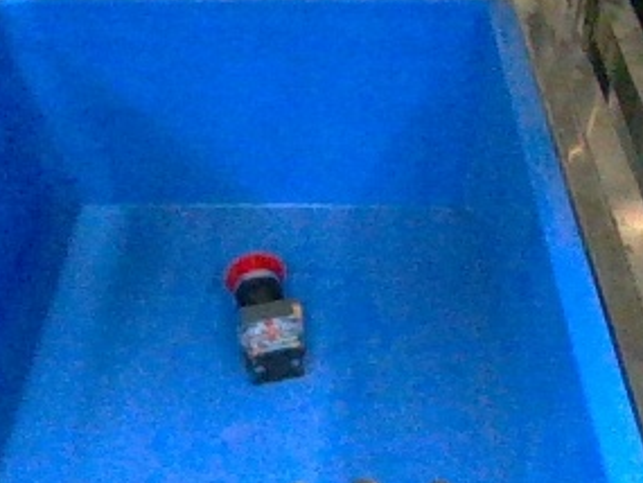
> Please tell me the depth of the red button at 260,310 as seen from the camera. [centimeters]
Roughly 56.3 cm
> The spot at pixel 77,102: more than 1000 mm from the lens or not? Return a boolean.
False
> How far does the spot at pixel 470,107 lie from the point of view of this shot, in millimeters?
Roughly 638 mm
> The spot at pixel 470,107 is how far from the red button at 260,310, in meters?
Roughly 0.211 m
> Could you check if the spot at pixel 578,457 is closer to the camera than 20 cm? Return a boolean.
False
